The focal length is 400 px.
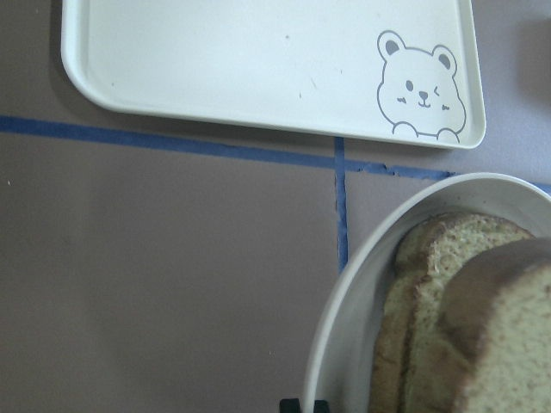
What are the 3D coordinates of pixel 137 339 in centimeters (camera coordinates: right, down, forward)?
(-8.6, 8.1, 25.0)

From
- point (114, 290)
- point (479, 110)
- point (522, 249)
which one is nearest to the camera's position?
point (522, 249)

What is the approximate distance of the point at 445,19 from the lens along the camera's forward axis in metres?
0.42

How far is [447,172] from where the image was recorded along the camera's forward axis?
390mm

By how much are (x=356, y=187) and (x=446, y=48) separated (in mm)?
197

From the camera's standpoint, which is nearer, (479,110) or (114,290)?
(114,290)

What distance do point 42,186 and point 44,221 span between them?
0.83 inches

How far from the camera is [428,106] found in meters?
0.39

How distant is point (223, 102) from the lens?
0.961 ft

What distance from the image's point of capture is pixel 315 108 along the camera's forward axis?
328mm

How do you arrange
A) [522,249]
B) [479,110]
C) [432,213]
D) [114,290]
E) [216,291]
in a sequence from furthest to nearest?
1. [479,110]
2. [216,291]
3. [114,290]
4. [432,213]
5. [522,249]

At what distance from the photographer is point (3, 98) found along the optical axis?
0.771ft

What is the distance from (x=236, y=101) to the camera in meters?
0.30

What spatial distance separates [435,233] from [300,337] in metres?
0.15

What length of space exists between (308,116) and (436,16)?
20.7cm

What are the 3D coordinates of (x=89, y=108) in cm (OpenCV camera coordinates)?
(-11.8, -6.4, 25.5)

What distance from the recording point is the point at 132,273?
0.832 ft

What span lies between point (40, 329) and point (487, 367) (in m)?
0.23

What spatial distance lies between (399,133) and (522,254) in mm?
220

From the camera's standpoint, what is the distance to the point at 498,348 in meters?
0.14

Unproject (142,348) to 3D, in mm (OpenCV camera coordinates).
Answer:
(-83, 87, 250)

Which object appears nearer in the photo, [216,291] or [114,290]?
[114,290]

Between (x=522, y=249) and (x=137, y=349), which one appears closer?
(x=522, y=249)
